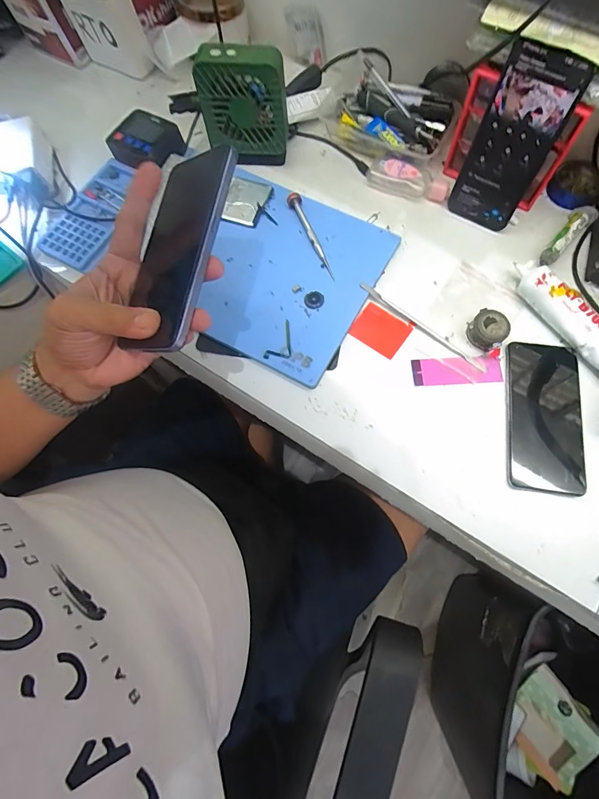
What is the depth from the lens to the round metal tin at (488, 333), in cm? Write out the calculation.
Edge pixels: (502, 314), (473, 346)
Actual size across the view ≈ 4.8 cm
Size in pixels = √((502 - 473)² + (346 - 314)²) = 43 px
Focal length ≈ 370 px
Depth = focal length · actual size / size in pixels = 370 · 4.8 / 43 = 41.3 cm
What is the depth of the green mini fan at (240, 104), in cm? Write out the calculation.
Edge pixels: (240, 44), (240, 164)
Actual size across the view ≈ 14.3 cm
Size in pixels = 164 - 44 = 120 px
Depth = focal length · actual size / size in pixels = 370 · 14.3 / 120 = 44.1 cm
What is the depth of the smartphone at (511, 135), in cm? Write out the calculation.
Edge pixels: (559, 48), (479, 226)
Actual size across the view ≈ 20.9 cm
Size in pixels = √((559 - 479)² + (226 - 48)²) = 195 px
Depth = focal length · actual size / size in pixels = 370 · 20.9 / 195 = 39.7 cm
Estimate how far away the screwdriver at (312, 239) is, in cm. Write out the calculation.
Edge pixels: (295, 192), (333, 280)
Actual size across the view ≈ 11.4 cm
Size in pixels = √((333 - 295)² + (280 - 192)²) = 96 px
Depth = focal length · actual size / size in pixels = 370 · 11.4 / 96 = 43.9 cm
